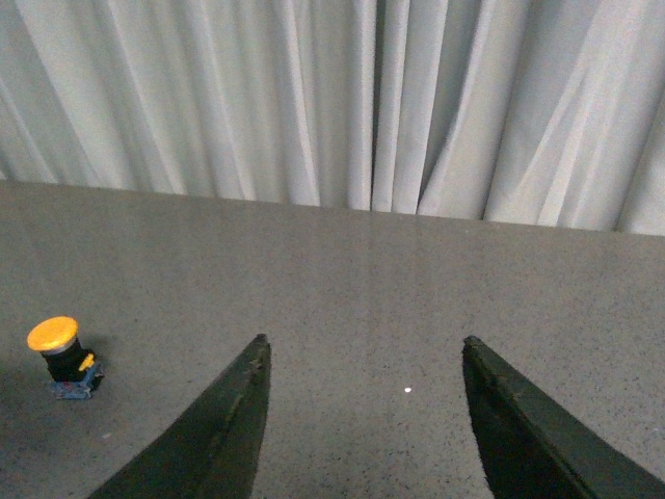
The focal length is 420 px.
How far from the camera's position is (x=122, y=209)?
706 millimetres

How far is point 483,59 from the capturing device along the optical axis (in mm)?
511

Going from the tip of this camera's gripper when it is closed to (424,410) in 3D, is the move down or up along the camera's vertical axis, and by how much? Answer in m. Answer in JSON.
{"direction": "down", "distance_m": 0.111}

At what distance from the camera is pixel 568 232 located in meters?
0.60

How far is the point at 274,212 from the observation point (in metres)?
0.68

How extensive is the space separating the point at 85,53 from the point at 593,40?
72.5cm

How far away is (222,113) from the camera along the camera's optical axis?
0.64 meters

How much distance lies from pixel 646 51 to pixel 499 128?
17.4cm

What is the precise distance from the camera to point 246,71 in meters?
0.62

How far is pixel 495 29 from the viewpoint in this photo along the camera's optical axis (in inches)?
19.30

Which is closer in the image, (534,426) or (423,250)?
(534,426)

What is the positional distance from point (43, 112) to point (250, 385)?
2.860ft

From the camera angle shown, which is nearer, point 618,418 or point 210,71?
point 618,418

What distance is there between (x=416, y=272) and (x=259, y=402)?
1.491 ft

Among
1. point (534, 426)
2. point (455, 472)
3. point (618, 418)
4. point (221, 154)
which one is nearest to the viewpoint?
point (534, 426)

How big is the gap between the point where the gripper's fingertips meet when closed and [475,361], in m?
0.03

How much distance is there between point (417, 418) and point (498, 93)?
425mm

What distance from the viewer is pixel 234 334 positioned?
44.0 centimetres

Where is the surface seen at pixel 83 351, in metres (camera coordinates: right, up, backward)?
(-0.223, -0.087, -0.367)

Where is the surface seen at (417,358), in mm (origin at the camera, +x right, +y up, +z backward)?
(82, -101, -404)

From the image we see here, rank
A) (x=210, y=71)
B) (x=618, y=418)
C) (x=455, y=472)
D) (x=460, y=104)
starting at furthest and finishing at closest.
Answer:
(x=210, y=71) → (x=460, y=104) → (x=618, y=418) → (x=455, y=472)

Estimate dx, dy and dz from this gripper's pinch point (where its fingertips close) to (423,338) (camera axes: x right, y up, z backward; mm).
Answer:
(85, -64, -325)

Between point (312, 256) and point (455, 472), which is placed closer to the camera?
point (455, 472)

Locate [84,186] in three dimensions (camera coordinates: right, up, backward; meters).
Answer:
(-0.481, 0.132, -0.796)

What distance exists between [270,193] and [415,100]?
300mm

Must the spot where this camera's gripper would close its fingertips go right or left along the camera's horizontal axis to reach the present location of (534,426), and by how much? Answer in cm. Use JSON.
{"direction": "right", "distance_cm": 2.6}

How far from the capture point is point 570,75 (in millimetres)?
474
